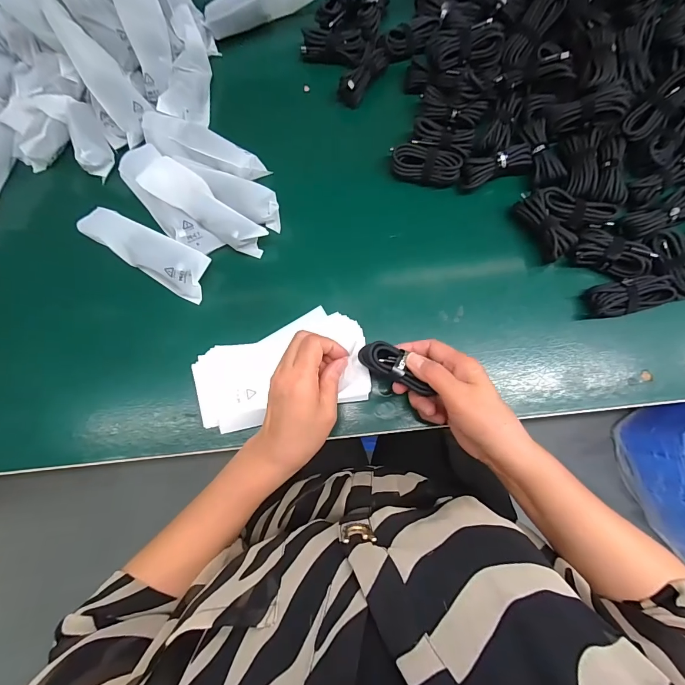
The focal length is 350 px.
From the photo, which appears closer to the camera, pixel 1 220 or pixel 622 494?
pixel 1 220

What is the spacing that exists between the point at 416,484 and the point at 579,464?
106.3 cm

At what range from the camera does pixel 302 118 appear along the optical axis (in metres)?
0.450

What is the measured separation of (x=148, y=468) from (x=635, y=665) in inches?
74.07

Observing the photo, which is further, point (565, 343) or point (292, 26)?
point (292, 26)

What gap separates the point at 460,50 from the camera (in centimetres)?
39.5

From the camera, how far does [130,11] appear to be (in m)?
0.411

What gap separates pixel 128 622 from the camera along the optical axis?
0.266 meters

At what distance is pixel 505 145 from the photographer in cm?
39.8

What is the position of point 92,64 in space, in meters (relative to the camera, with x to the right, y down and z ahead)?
(-0.283, -0.314, 0.399)

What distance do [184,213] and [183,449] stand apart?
25.9 cm

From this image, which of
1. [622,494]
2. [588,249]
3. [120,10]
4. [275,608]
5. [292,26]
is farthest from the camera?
[622,494]

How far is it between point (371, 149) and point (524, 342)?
0.982 ft

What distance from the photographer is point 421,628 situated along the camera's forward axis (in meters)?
0.189

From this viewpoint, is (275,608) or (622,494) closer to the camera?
(275,608)

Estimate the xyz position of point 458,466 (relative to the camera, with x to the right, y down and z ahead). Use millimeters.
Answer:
(142, 152, 433)

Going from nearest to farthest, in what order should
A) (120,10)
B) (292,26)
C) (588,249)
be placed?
(588,249) → (120,10) → (292,26)

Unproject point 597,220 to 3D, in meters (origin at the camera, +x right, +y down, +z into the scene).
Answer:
(0.270, -0.129, 0.373)

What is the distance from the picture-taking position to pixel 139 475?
5.403 ft

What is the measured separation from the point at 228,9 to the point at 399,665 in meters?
0.667

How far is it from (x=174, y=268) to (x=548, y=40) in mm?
508

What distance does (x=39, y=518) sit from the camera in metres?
1.402

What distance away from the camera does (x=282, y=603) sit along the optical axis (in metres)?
0.202
